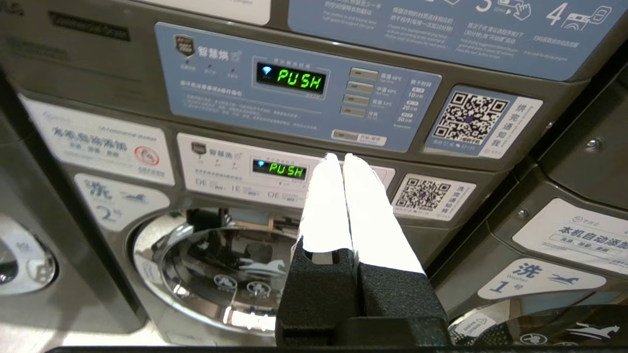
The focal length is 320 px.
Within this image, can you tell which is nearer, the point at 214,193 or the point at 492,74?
the point at 492,74

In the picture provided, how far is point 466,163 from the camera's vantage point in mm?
406

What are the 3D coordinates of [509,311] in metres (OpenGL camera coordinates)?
(0.394, -0.274, -0.640)

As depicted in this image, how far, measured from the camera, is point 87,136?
0.424 metres

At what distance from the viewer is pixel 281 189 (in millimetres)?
456

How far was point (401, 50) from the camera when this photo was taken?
301mm

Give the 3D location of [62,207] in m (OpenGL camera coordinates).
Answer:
(-0.487, -0.061, -0.616)

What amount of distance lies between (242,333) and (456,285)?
1.899 ft

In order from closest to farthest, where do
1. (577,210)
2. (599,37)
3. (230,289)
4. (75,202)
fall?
(599,37), (577,210), (75,202), (230,289)

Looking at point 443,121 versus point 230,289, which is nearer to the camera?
point 443,121

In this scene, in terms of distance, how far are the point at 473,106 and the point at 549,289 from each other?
1.402 feet

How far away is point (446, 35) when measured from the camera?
28.8cm

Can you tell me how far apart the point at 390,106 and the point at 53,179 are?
1.968 feet

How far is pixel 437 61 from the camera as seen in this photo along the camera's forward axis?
1.011ft

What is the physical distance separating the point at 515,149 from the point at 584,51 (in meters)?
0.123

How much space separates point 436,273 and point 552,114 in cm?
42.0

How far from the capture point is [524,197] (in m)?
0.463

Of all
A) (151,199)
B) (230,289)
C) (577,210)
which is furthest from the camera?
(230,289)

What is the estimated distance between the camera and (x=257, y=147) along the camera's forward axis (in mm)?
403

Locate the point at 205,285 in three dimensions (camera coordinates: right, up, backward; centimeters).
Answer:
(-25.0, -25.1, -73.6)

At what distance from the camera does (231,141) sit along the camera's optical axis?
0.401m

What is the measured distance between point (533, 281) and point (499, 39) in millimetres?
458

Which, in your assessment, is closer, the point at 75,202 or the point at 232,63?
the point at 232,63
